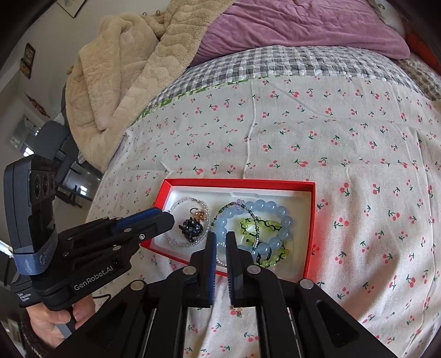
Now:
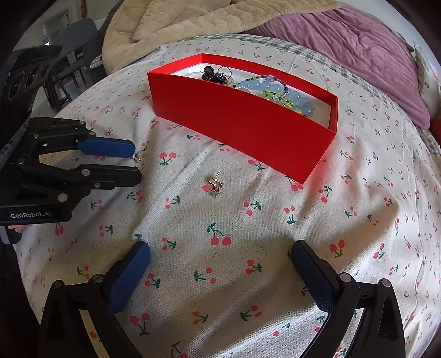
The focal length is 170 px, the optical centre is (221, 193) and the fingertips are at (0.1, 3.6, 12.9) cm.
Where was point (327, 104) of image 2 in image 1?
[306, 192]
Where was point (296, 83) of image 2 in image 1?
[267, 185]
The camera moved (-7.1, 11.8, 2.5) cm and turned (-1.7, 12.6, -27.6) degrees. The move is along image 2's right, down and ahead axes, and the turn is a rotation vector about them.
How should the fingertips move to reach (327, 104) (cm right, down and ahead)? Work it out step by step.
In image 1: (306, 192)
Lens distortion: too large to triangulate
Estimated depth ≈ 13.4 cm
Right of the camera ≈ 11.0 cm
Down from the camera ≈ -9.4 cm
From the fingertips = (right, down, depth) − fingertips = (11.0, -9.4, 13.4) − (0.1, 3.6, 12.9) = (10.9, -13.0, 0.5) cm
Between the fingers? no
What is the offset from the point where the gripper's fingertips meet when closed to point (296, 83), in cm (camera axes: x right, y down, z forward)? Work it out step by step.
In image 1: (267, 185)
Lens distortion: too large to triangulate
Estimated depth ≈ 14.1 cm
Right of the camera ≈ 8.0 cm
Down from the camera ≈ -11.8 cm
From the fingertips = (right, down, depth) − fingertips = (8.0, -11.8, 14.1) − (0.1, 3.6, 12.9) = (7.9, -15.4, 1.2) cm
Between the fingers? no
